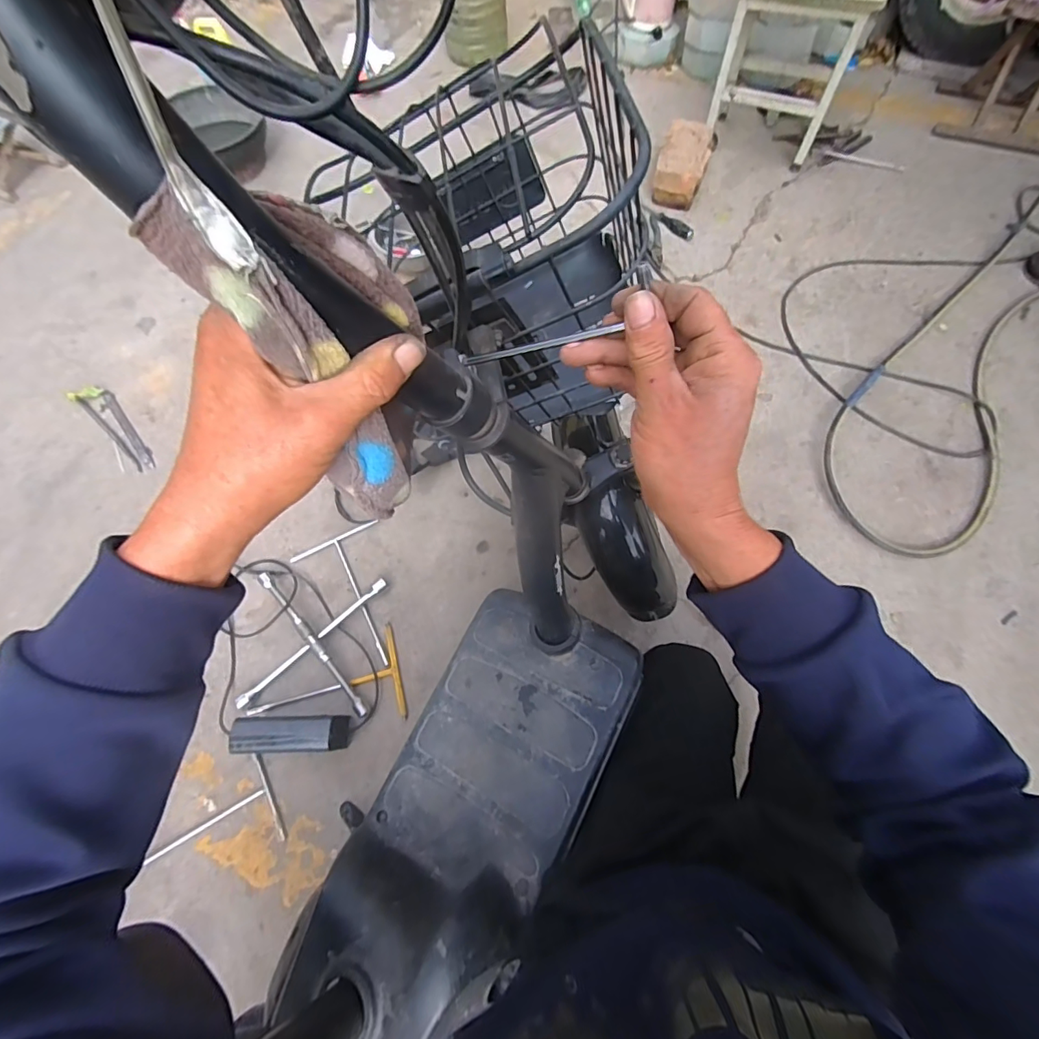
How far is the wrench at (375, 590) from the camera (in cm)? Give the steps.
Edges: (238, 710), (387, 585)
True size parallel to the image plane ≈ 37.7 cm
Apparent size = sqrt((387 - 238)^2 + (710 - 585)^2) = 194 px
Focal length ≈ 470 px
Depth = focal length * true size / apparent size = 470 * 37.7 / 194 = 91.3 cm
